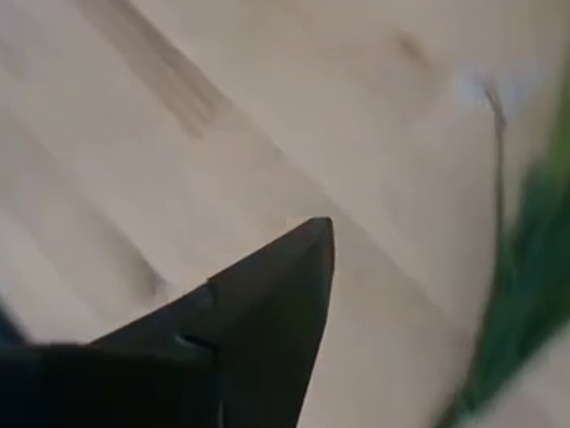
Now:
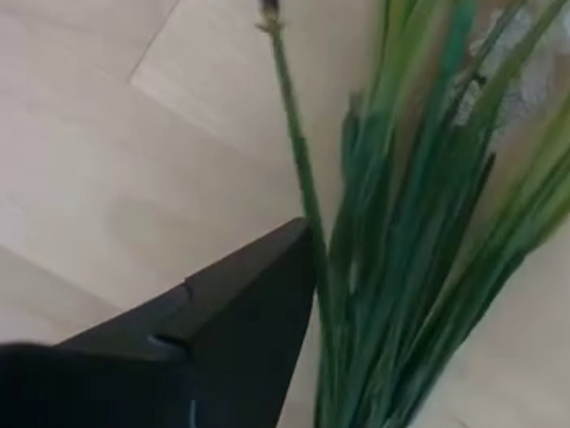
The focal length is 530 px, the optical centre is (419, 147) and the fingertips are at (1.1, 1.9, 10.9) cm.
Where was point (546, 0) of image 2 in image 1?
out of view
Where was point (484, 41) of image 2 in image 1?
out of view
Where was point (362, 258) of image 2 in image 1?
[519, 260]
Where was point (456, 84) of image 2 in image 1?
out of view
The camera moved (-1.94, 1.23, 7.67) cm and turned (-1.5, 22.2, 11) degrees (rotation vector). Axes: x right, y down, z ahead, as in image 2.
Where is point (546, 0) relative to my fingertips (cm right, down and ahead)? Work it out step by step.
In image 1: out of view, so can't triangulate
Depth by eye ≈ 10.4 cm
Right of the camera = (x - centre x) · depth / focal length = (546 - 419) · 10.4 / 530 = 2.5 cm
Down from the camera = (y - centre y) · depth / focal length = (0 - 147) · 10.4 / 530 = -2.9 cm
Offset = (right, down, depth) - fingertips = (2.5, -2.9, 10.4) - (1.1, 1.9, 10.9) = (1.4, -4.8, -0.5) cm
Between the fingers? no
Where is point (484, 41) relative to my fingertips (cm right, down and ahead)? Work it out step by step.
In image 1: out of view, so can't triangulate
Depth by eye ≈ 11.9 cm
Right of the camera = (x - centre x) · depth / focal length = (484 - 419) · 11.9 / 530 = 1.5 cm
Down from the camera = (y - centre y) · depth / focal length = (41 - 147) · 11.9 / 530 = -2.4 cm
Offset = (right, down, depth) - fingertips = (1.5, -2.4, 11.9) - (1.1, 1.9, 10.9) = (0.4, -4.3, 1.0) cm
Between the fingers? no
